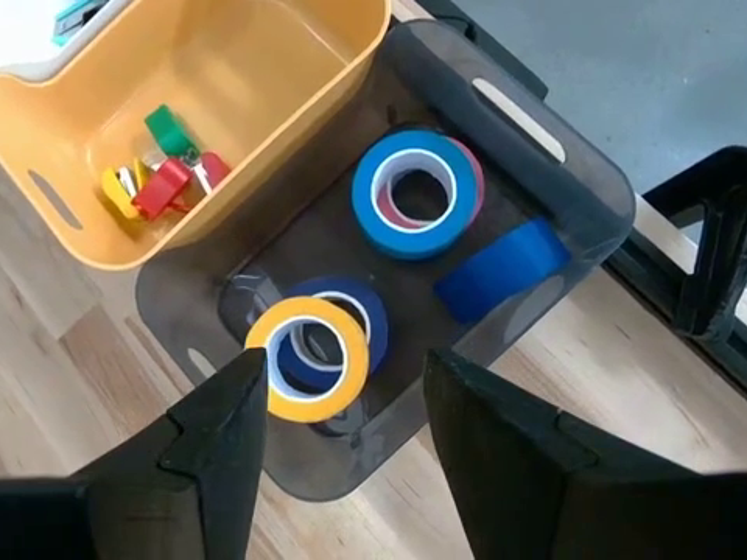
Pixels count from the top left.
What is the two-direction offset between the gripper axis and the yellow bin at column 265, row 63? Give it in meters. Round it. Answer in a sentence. It's 0.04 m left and 0.07 m up in the gripper's frame.
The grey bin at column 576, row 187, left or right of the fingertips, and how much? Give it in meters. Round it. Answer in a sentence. To be in line with the grey bin at column 576, row 187, the fingertips should slide 0.12 m right.
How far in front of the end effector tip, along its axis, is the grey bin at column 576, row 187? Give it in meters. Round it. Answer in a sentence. Along the tool axis, the grey bin at column 576, row 187 sits beyond the tool tip by 0.14 m.
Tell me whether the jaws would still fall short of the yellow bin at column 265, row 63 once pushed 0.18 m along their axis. yes
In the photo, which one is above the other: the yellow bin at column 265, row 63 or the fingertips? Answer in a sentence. In the photo, the yellow bin at column 265, row 63 is above the fingertips.
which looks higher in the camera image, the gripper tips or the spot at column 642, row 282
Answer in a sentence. The spot at column 642, row 282 is higher in the camera image.
